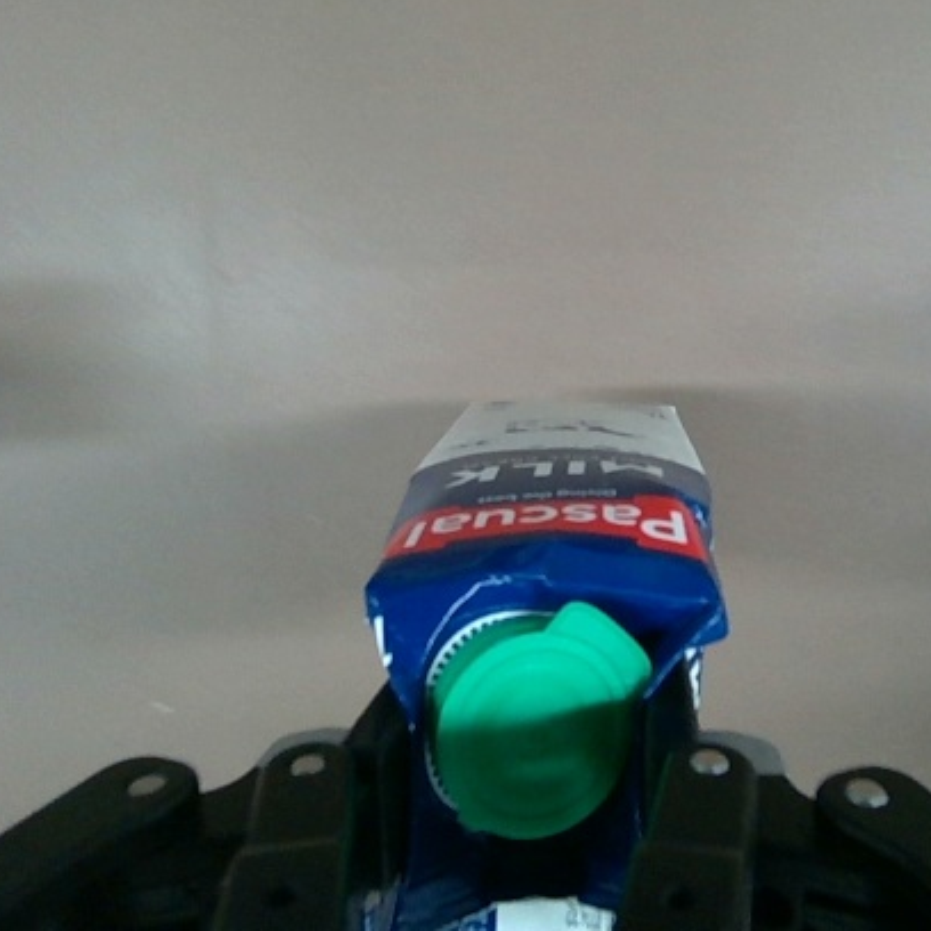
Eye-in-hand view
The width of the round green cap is 0.030 meters.
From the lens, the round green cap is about 0.129 meters away.
